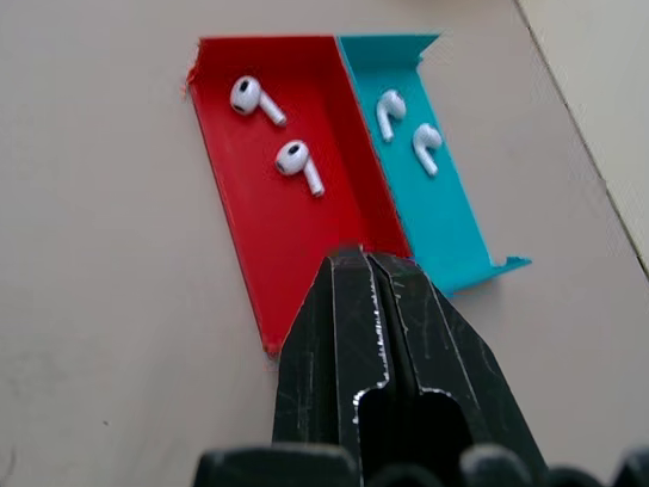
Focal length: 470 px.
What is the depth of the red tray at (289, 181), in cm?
23.4
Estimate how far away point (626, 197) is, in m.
0.353
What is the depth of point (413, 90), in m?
0.291
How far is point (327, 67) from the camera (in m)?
0.251
